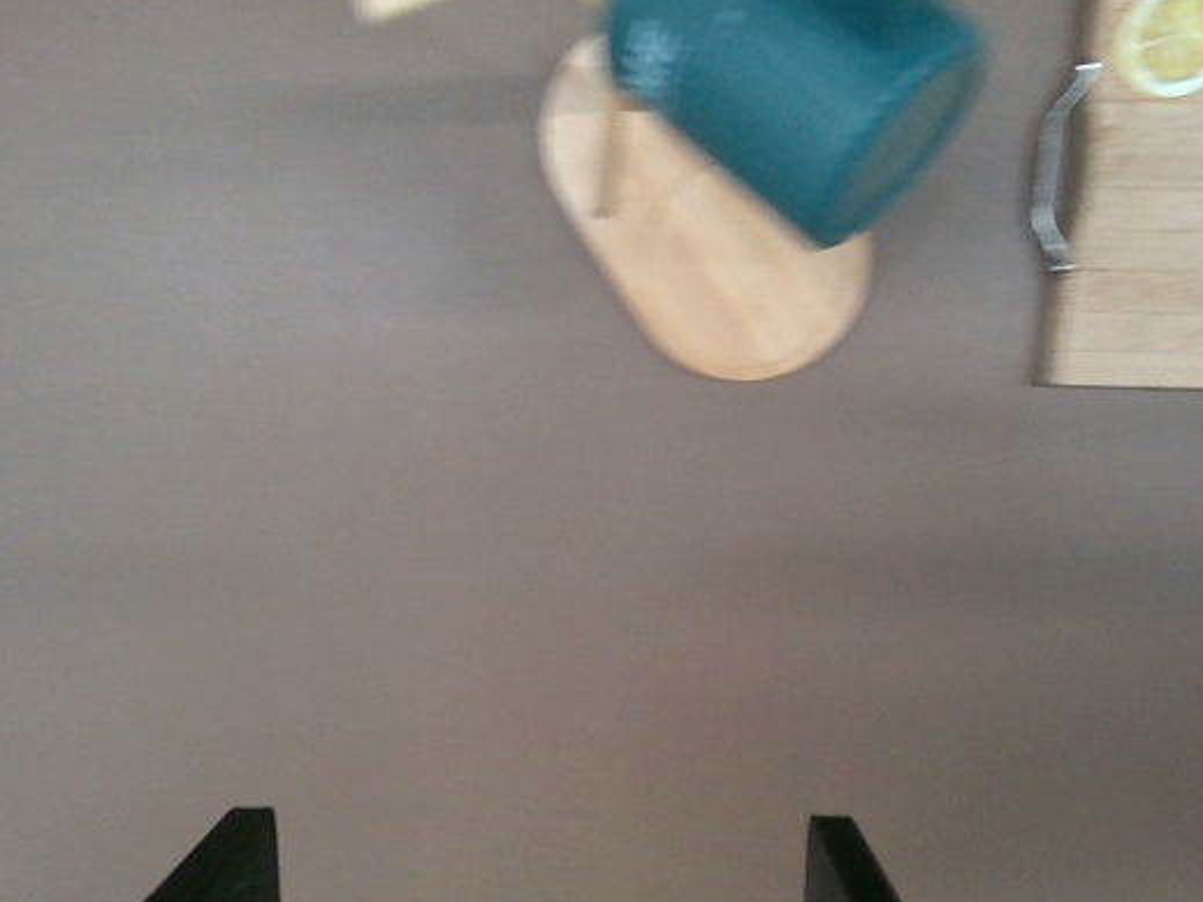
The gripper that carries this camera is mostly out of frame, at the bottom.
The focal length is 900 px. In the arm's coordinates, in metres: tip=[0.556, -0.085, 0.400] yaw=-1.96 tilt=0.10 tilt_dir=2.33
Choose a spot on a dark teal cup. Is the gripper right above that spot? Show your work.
Dark teal cup: at (821, 77)
Spot straight below the gripper: (611, 508)
Error right in the image ≈ 0.075 m
Error up in the image ≈ 0.176 m
Image right, in the arm's axes = (cos(yaw), sin(yaw)) = (cos(-1.96), sin(-1.96)) = (-0.379, -0.925)
Image up, in the arm's axes = (-sin(yaw), cos(yaw)) = (0.925, -0.379)
Move = error right × image right + error up × image up = 0.075 × (-0.379, -0.925) + 0.176 × (0.925, -0.379) = (0.134, -0.136) m
Target = tip + move = (0.556, -0.085) + (0.134, -0.136) = (0.690, -0.221) m
Length of the move = √(0.134² + (-0.136)²) = 0.191 m
Lined up (within 0.02 m)? 0.191 ≥ 0.02, so no
